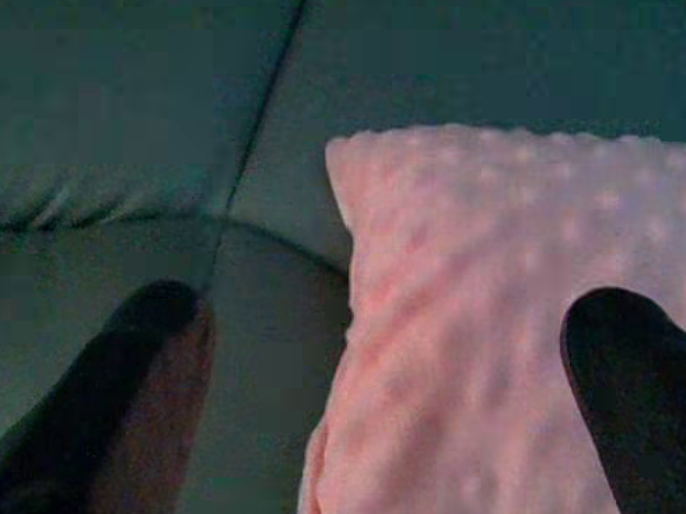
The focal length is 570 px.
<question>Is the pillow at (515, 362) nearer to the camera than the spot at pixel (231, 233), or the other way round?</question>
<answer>the pillow at (515, 362)</answer>
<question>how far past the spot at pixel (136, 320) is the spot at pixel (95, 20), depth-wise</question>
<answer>9.5in</answer>
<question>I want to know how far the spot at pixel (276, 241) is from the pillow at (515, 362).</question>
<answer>6.1in</answer>
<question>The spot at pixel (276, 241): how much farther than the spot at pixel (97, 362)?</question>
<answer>8.4in</answer>
